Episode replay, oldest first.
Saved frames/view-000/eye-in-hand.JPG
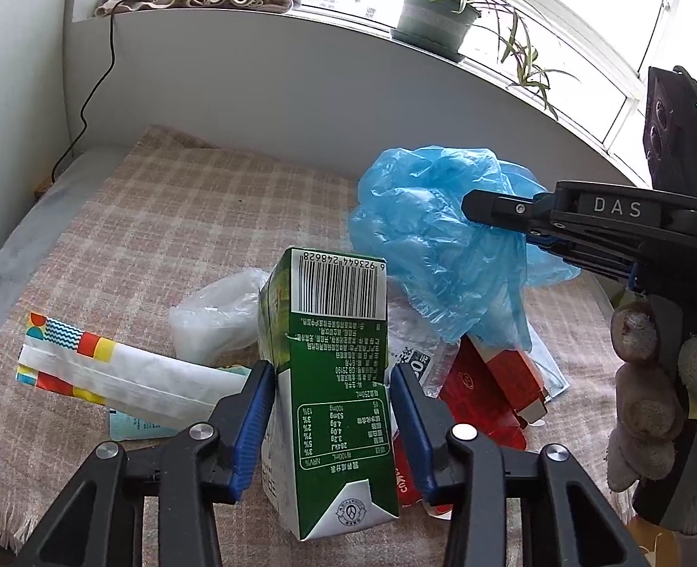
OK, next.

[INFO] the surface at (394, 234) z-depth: 20.6 centimeters
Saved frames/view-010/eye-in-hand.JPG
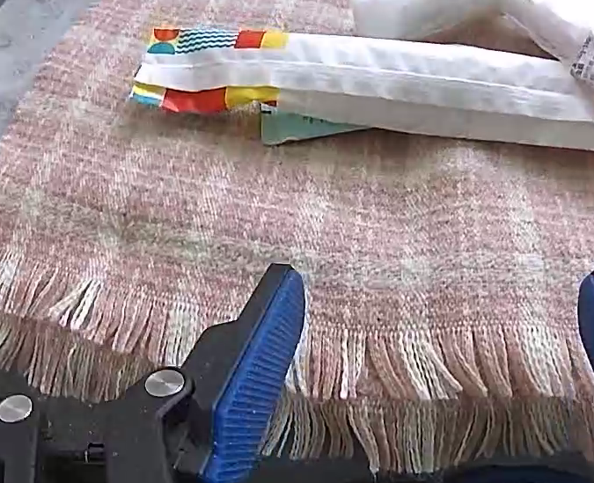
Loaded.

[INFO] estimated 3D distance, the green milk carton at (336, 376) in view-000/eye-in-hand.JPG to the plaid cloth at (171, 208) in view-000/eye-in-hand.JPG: 24.9 centimeters
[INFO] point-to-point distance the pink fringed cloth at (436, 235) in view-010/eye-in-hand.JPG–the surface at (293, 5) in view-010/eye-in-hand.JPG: 15.8 centimeters
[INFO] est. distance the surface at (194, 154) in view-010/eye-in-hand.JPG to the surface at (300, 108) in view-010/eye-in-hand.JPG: 4.8 centimeters
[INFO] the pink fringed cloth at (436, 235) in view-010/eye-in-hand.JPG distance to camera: 19.6 centimeters
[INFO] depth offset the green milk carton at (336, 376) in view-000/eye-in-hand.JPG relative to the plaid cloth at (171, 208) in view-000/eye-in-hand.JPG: -16.0 centimeters
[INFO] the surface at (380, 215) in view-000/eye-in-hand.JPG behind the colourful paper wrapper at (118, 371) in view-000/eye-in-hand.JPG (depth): 9.1 centimeters
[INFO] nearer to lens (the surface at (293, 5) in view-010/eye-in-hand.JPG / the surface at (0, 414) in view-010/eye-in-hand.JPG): the surface at (0, 414) in view-010/eye-in-hand.JPG
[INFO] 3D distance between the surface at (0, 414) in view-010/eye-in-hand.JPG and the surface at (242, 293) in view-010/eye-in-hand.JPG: 12.1 centimeters
